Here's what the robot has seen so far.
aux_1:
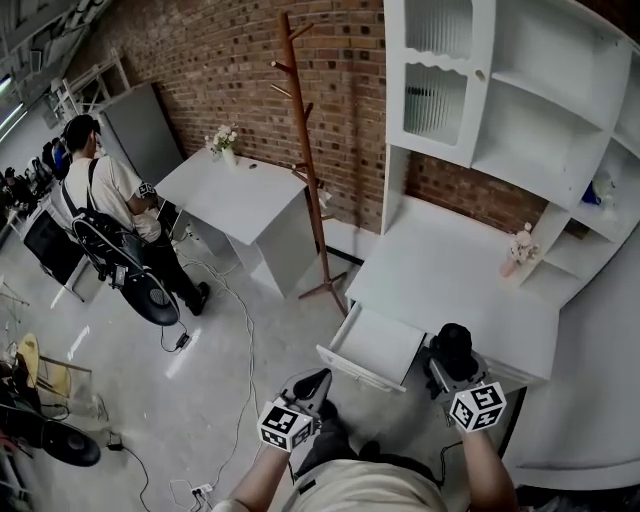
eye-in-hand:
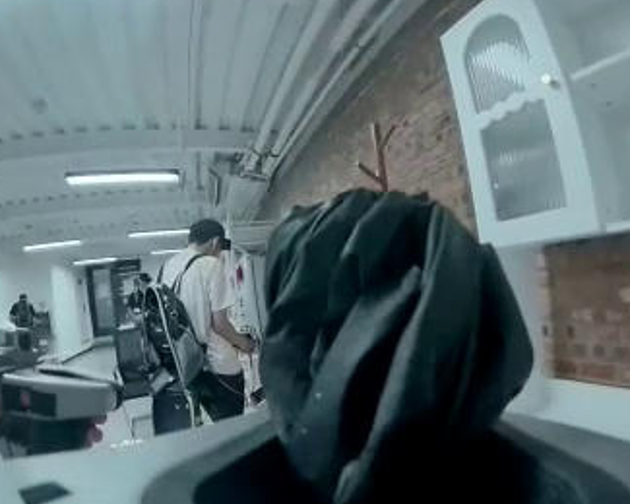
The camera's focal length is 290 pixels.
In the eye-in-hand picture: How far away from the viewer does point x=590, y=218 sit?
39 cm
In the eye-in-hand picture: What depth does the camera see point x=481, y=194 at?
64 cm
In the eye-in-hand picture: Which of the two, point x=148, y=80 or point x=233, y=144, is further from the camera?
point x=233, y=144
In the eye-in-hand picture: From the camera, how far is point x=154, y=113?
259 cm
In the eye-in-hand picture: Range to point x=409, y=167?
136 cm
